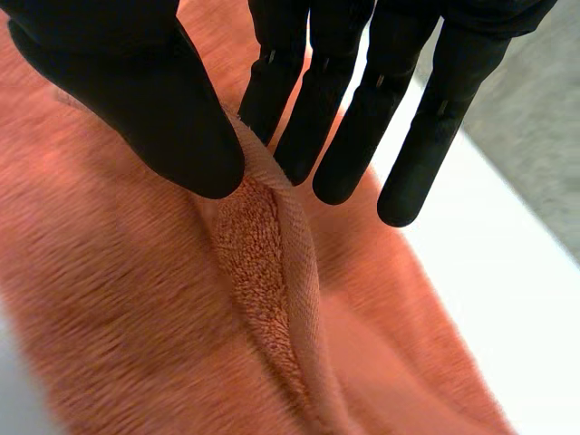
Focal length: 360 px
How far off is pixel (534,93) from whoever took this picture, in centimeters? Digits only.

50.4

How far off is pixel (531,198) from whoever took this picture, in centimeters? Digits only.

53.0

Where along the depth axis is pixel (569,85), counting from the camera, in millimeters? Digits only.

473

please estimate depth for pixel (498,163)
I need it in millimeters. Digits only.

553

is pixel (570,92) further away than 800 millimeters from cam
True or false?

false

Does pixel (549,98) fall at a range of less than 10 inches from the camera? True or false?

false

